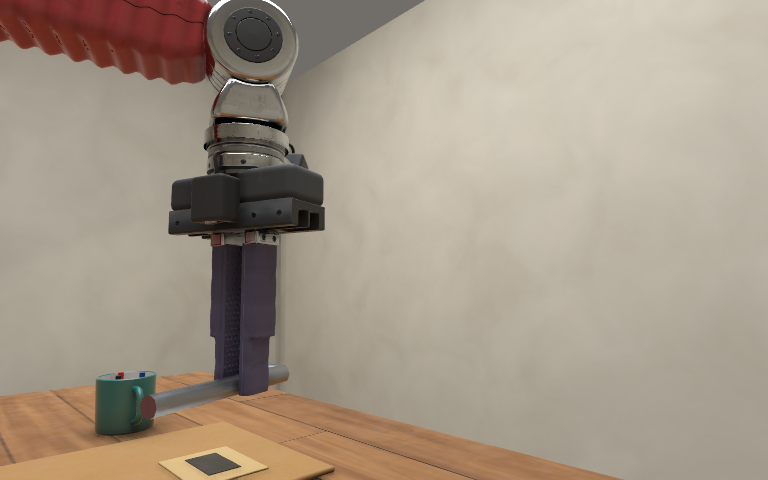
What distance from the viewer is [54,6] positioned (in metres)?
0.35

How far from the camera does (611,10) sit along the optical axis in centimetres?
170.9

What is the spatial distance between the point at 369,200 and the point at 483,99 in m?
0.82

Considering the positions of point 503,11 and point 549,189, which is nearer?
point 549,189

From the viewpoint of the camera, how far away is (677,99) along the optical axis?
1.54 m

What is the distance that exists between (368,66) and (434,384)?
5.620ft

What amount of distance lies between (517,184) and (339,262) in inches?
46.73

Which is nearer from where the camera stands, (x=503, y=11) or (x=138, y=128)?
(x=503, y=11)

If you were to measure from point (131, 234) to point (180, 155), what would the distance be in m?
0.54

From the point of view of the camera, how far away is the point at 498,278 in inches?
77.96

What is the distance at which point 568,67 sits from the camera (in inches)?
71.43

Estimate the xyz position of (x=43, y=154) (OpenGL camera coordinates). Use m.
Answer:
(-1.666, 0.418, -2.370)

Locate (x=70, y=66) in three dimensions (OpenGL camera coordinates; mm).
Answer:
(-1607, 889, -2484)

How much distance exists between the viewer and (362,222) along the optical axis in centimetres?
263.1

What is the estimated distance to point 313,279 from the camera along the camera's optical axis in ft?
9.63

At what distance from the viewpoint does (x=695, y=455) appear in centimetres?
144.2

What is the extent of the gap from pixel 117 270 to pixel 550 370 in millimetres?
2178

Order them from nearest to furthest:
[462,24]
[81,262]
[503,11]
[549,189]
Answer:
[549,189], [503,11], [462,24], [81,262]

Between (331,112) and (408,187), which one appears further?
(331,112)

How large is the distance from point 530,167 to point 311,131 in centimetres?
159.3

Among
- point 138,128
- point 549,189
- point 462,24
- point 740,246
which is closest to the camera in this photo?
point 740,246

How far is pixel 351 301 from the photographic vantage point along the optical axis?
8.720ft

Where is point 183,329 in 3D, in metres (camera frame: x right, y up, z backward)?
(-1.139, -0.508, -2.751)
